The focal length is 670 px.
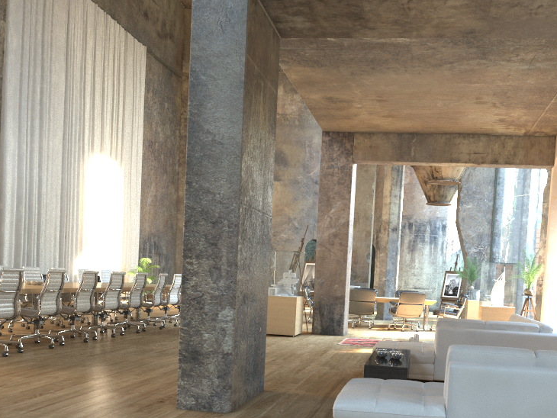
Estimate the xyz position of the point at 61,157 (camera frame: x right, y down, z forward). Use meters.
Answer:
(-5.85, -1.33, 19.05)

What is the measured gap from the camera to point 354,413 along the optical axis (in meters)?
3.94

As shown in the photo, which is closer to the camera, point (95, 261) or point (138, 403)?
point (138, 403)

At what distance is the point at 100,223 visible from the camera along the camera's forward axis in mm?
21118

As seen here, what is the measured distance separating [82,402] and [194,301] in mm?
1227

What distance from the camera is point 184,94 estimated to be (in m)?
28.5

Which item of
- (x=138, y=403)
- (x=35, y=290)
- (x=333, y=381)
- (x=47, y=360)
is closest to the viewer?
(x=138, y=403)

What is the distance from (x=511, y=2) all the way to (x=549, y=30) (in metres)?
0.68

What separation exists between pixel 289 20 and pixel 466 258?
13.7 m

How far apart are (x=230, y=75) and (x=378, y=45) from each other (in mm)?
3392

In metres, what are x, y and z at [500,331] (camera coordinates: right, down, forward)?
(2.38, 1.29, 6.96)

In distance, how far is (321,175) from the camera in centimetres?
1299

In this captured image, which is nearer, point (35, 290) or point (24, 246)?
point (35, 290)

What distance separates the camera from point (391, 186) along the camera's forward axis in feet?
61.5

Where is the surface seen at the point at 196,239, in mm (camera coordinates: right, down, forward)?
(-635, 245, 5292)

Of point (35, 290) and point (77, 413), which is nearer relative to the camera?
point (77, 413)

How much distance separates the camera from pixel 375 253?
2657 centimetres

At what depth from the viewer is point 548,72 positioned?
876 centimetres

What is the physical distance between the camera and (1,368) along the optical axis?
684 centimetres

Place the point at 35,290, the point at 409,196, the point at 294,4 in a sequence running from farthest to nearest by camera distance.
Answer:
the point at 409,196 → the point at 35,290 → the point at 294,4

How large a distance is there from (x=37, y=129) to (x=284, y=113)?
1134 centimetres

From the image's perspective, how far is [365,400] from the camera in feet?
13.0

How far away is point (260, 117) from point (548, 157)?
8.06 metres
